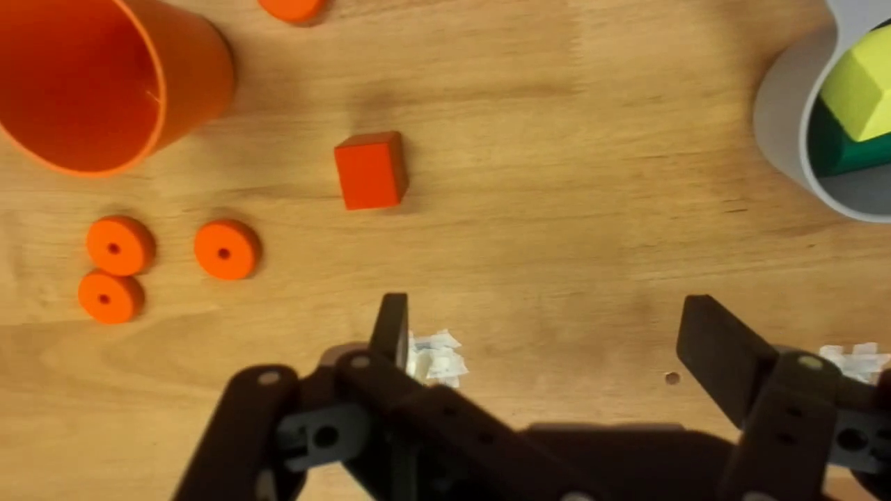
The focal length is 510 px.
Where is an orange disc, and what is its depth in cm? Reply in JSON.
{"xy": [227, 242], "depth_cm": 29.6}
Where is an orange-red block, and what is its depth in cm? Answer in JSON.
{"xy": [369, 152], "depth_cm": 24.4}
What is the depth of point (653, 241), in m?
0.287
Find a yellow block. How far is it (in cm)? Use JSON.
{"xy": [855, 92], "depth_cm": 20.4}
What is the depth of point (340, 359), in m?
0.116
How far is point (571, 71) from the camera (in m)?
0.256
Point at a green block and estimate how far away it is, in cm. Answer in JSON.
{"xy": [843, 155], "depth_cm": 23.4}
